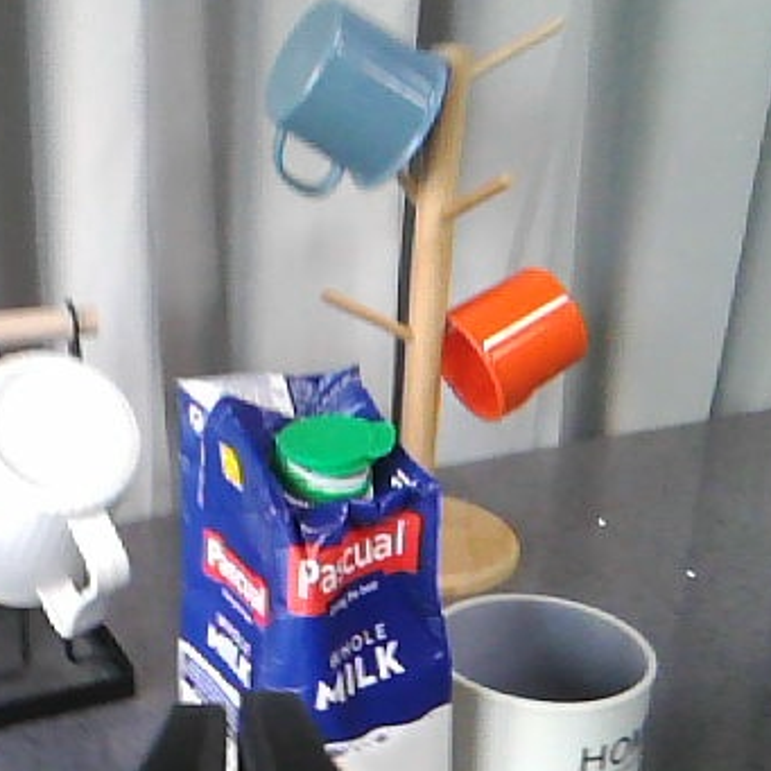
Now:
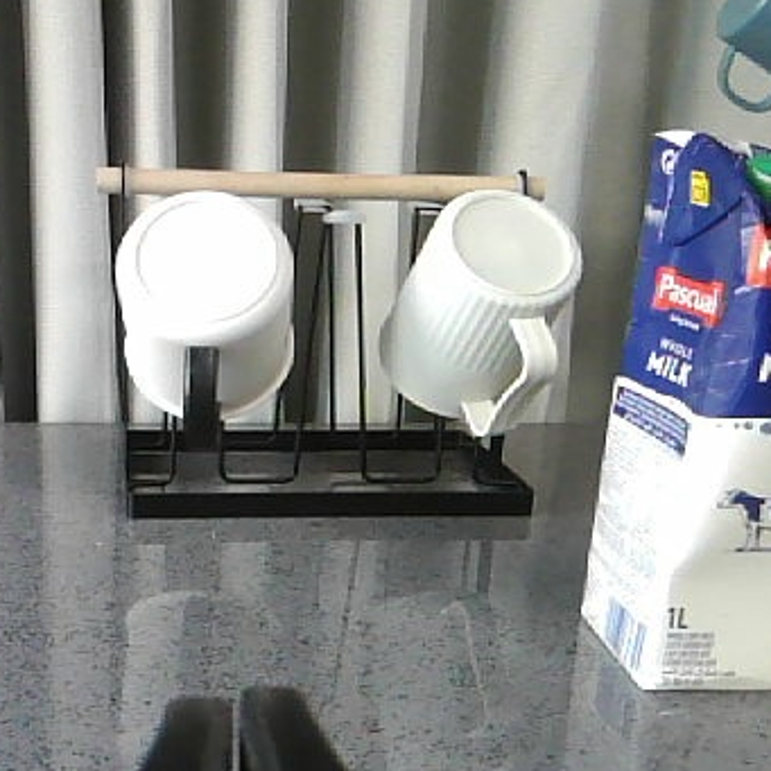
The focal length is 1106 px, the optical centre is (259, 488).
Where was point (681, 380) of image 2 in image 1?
[243, 677]
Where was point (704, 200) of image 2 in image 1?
[237, 481]
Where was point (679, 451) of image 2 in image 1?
hidden
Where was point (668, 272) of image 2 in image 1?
[214, 537]
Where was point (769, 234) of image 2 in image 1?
[305, 554]
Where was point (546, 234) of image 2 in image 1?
[100, 410]
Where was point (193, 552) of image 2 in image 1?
out of view
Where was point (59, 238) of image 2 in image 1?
out of view
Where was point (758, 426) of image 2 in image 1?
hidden
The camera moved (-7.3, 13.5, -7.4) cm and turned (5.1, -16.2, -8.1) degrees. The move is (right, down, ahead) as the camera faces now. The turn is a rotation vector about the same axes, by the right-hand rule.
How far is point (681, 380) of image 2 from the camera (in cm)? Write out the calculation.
Match in image 1: (243, 677)
Lens distortion: small
Without the rotation = (243, 677) rotated by (-5.1, 16.2, 8.1) degrees = (529, 807)
Shift in y = 807 - 380 = 427 px
Pixels from centre = 807 - 488 = 319 px
Depth = (focal length * move down - pixels from centre * move ahead) / shift = (1106 * 13.5 - 319 * (-7.4)) / 427 = (14931 - (-2360.6)) / 427 = 17291.6 / 427 = 40.5 cm
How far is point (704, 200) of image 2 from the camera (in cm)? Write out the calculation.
Match in image 1: (237, 481)
Lens distortion: small
Without the rotation = (237, 481) rotated by (-5.1, 16.2, 8.1) degrees = (550, 601)
Shift in y = 601 - 200 = 401 px
Pixels from centre = 601 - 488 = 113 px
Depth = (focal length * move down - pixels from centre * move ahead) / shift = (1106 * 13.5 - 113 * (-7.4)) / 401 = (14931 - (-836.2)) / 401 = 15767.2 / 401 = 39.3 cm
